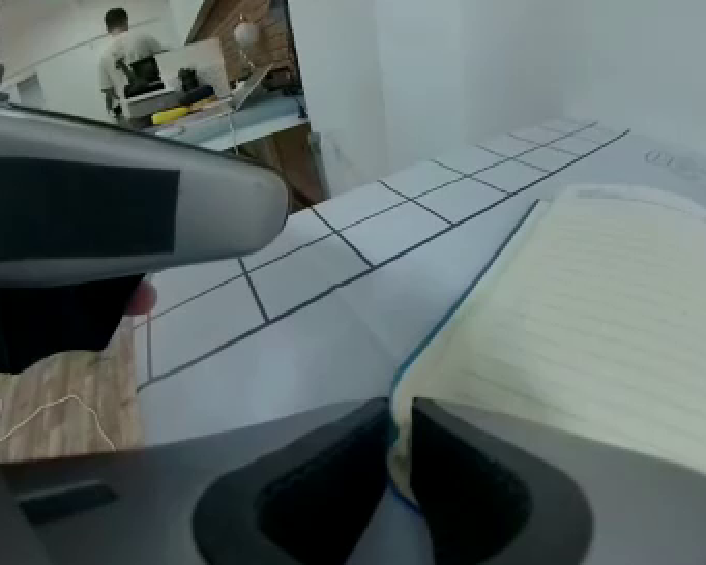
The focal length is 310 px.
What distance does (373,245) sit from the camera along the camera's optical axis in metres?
0.208

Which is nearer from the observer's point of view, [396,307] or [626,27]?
[396,307]

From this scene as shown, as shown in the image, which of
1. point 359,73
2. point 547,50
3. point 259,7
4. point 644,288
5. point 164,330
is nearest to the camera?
point 644,288

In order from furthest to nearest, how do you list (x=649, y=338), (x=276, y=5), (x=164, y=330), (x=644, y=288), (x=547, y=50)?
(x=276, y=5) > (x=547, y=50) > (x=164, y=330) > (x=644, y=288) > (x=649, y=338)

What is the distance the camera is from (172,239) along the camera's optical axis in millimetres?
67

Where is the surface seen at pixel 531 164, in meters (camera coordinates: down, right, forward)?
(-0.116, 0.176, 0.264)

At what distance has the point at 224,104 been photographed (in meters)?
1.034

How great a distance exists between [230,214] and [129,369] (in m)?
0.147

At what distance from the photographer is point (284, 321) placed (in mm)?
172

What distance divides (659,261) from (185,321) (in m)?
0.300

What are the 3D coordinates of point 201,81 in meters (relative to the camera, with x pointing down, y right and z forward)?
(-0.918, -0.742, 1.246)

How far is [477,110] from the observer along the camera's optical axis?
0.538m

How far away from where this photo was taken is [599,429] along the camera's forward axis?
0.311ft

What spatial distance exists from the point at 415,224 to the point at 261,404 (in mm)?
152

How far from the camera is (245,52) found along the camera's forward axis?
1.373m

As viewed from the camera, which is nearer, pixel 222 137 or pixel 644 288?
pixel 644 288

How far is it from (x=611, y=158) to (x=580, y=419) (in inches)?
12.18

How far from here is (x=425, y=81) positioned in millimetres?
494

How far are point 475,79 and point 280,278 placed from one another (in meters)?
0.568

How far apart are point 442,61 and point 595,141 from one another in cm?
34.0

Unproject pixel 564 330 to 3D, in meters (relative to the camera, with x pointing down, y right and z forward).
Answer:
(0.025, 0.101, 0.131)

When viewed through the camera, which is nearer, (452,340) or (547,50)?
(452,340)

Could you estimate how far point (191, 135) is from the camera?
770 millimetres
